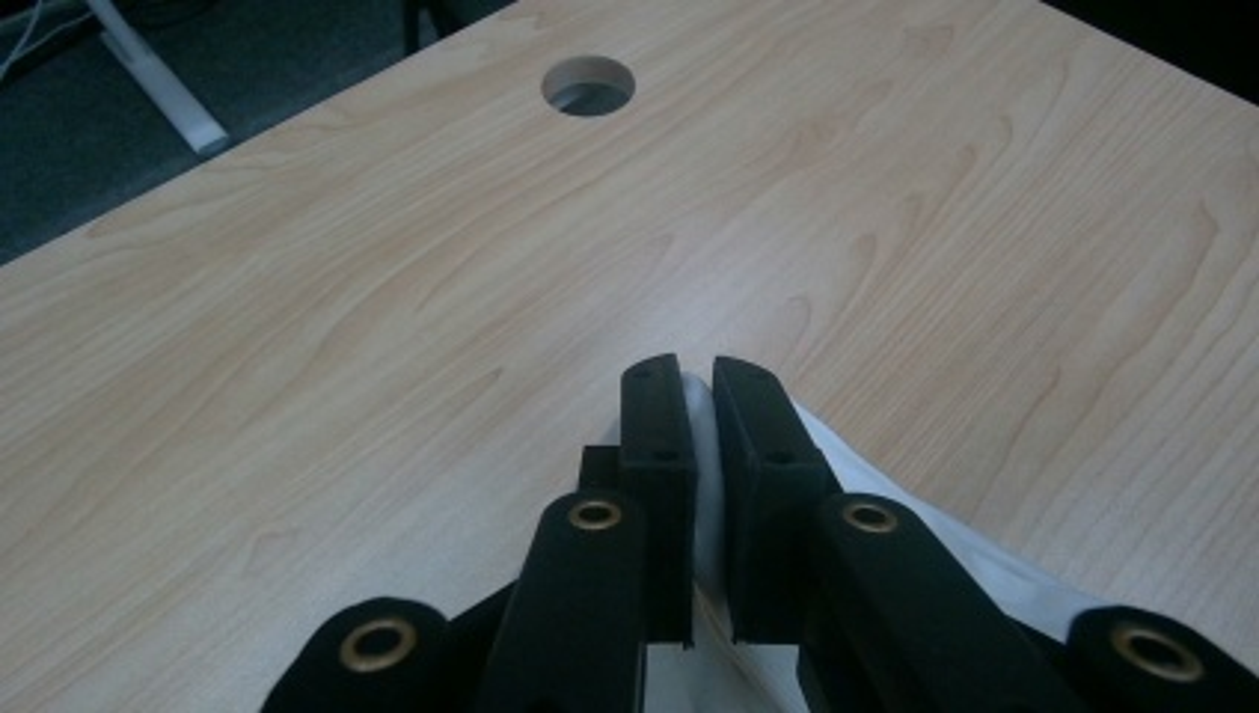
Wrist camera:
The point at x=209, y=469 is 0.000 metres above the table.
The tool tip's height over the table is 0.124 metres.
